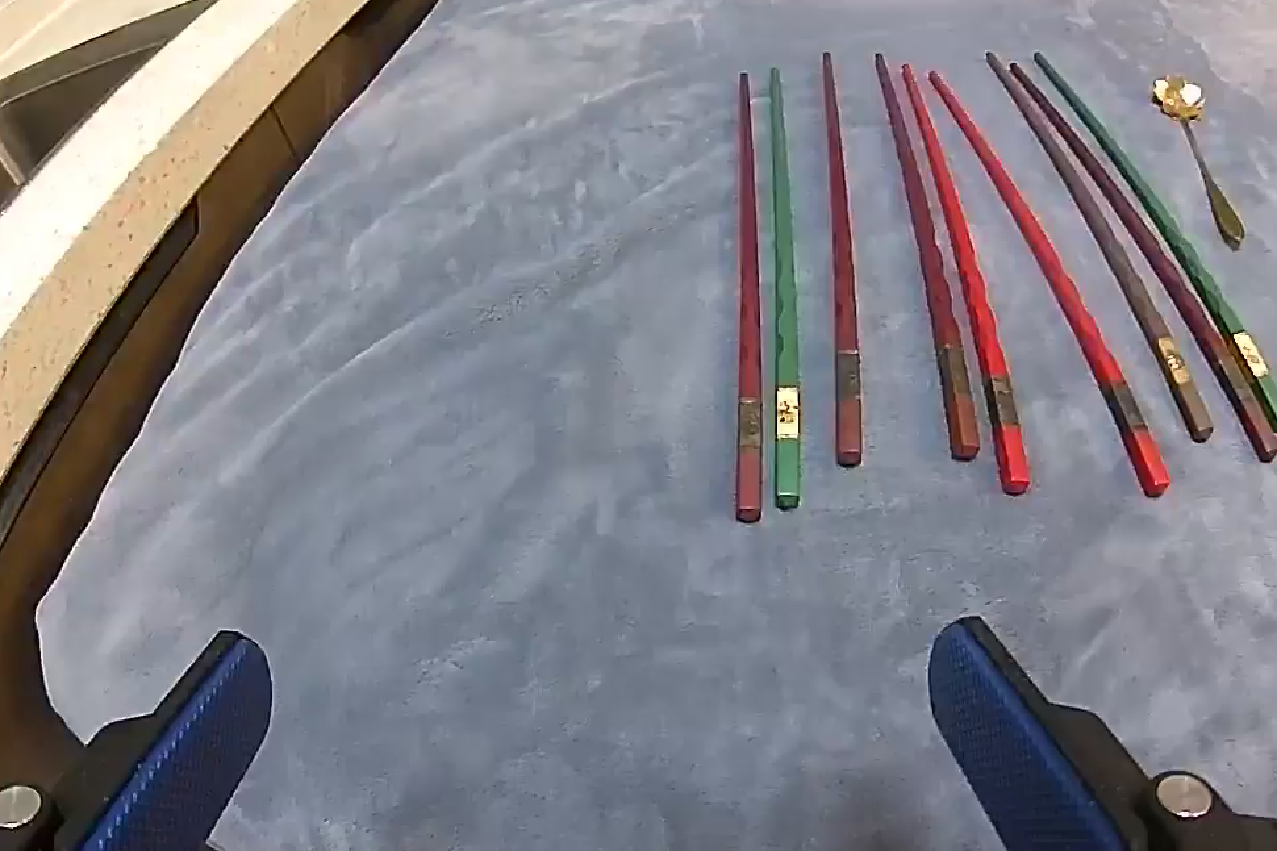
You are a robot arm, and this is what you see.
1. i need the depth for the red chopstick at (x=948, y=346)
24.5 cm
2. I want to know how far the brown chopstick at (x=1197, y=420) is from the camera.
20.6 cm
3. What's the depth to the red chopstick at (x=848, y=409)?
23.8 cm
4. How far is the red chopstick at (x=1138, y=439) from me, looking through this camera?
20.6 cm
